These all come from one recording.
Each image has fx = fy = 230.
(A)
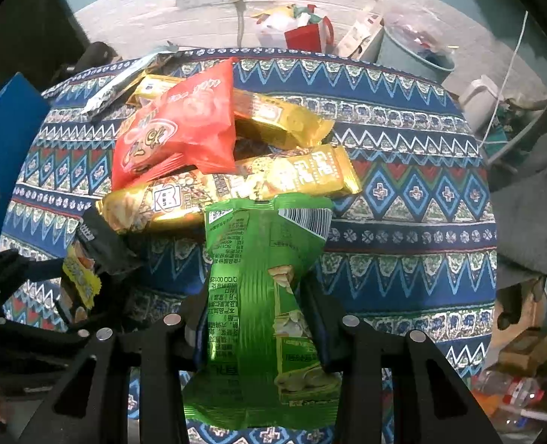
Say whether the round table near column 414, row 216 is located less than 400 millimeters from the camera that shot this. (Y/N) Y
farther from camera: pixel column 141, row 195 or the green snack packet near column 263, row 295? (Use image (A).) pixel column 141, row 195
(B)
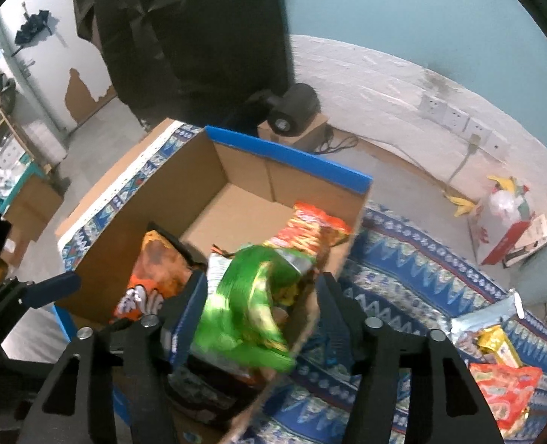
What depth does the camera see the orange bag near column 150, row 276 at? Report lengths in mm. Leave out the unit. 210
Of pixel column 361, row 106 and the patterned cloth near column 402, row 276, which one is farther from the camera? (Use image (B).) pixel column 361, row 106
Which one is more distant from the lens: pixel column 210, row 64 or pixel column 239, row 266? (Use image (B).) pixel column 210, row 64
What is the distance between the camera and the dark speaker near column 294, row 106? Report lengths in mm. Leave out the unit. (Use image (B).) 740
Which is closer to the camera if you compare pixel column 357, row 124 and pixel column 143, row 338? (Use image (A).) pixel column 143, row 338
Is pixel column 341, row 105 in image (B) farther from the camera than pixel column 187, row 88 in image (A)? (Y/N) Y
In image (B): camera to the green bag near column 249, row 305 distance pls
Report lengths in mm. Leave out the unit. 152
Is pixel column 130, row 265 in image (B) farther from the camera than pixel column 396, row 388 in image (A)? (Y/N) Y
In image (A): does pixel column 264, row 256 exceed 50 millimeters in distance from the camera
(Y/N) Y
